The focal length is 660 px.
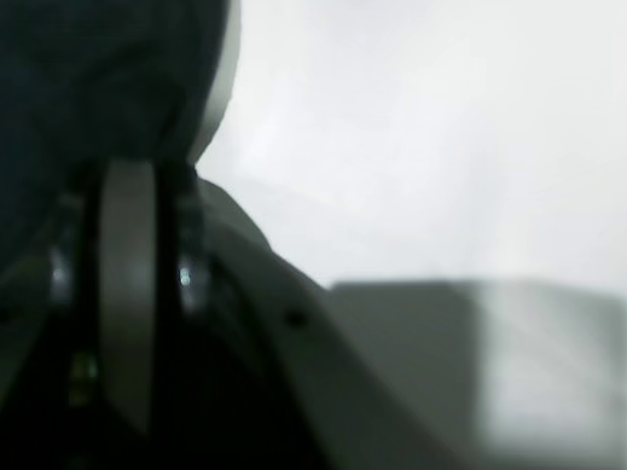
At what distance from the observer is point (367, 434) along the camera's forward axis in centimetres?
6.8

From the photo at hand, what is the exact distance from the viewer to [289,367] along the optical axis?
2.99 inches

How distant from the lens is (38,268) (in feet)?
0.286

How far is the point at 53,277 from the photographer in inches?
3.38
